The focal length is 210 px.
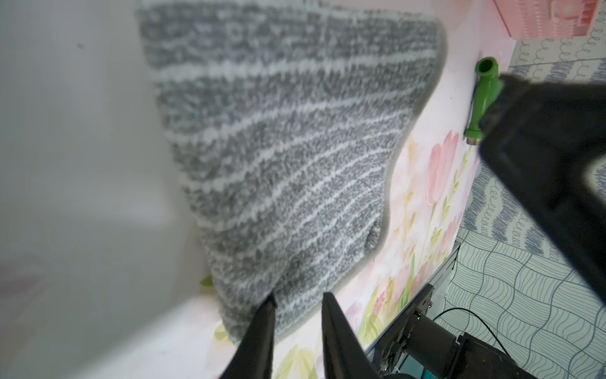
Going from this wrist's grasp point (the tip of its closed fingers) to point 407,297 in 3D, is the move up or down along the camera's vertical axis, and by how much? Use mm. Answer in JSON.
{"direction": "down", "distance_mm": 119}

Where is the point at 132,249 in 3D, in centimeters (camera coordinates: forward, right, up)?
(7.4, -5.9, -2.1)

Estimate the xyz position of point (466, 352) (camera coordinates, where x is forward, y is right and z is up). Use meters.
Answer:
(0.305, 0.240, -0.225)

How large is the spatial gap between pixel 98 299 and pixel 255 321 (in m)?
0.053

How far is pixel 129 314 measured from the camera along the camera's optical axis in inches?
3.13

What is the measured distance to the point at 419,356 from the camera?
1.071ft

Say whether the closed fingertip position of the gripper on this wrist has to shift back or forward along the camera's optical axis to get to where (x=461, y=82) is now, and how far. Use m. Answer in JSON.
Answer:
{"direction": "forward", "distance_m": 0.153}

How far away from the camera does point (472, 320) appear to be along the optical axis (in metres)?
0.550

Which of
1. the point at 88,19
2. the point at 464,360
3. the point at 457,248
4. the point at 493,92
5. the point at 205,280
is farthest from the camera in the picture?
the point at 457,248

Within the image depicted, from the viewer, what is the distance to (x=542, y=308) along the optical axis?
17.78 inches

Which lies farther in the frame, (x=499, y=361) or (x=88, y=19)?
(x=499, y=361)

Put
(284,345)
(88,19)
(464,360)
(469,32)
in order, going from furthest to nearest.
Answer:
1. (464,360)
2. (469,32)
3. (284,345)
4. (88,19)

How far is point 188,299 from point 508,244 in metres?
0.654

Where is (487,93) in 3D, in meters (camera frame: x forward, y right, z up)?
(0.276, 0.245, 0.111)

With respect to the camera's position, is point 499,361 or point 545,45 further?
point 545,45

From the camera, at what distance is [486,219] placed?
0.503 metres

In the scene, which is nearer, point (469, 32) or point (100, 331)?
point (100, 331)

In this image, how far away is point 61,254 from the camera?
6.3 centimetres

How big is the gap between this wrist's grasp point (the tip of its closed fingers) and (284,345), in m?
0.081

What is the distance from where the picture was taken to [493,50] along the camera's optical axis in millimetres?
305

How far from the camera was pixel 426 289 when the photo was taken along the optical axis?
1.314ft

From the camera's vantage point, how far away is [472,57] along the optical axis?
25.2cm

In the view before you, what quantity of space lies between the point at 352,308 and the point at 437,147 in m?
0.194

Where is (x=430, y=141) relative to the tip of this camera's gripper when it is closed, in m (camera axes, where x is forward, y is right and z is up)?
(0.137, 0.143, 0.094)

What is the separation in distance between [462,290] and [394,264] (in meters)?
0.466

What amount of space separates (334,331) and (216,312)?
0.209 ft
